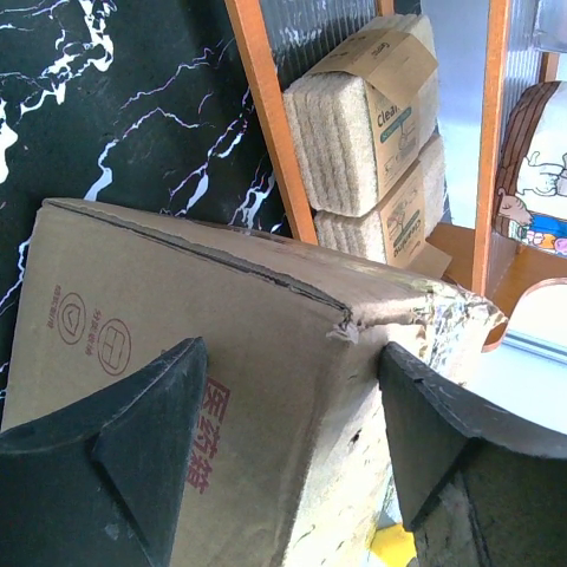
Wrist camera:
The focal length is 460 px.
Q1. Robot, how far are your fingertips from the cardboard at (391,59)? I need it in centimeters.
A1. around 25.3 cm

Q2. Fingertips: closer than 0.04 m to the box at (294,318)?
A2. yes

